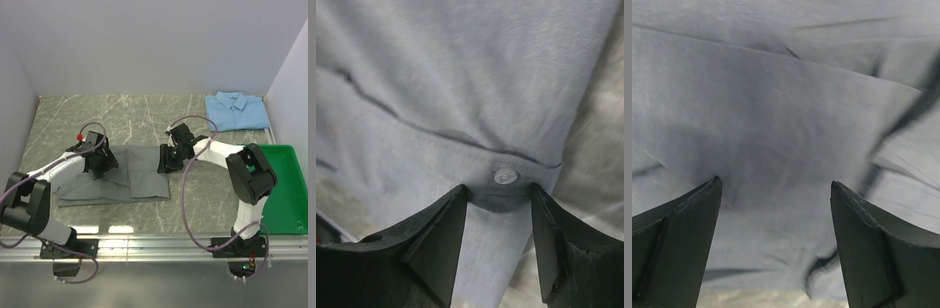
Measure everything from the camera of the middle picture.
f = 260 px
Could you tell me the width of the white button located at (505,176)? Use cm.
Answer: That'd be about 1.5 cm.
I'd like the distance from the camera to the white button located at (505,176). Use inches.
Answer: 6.0 in or so.
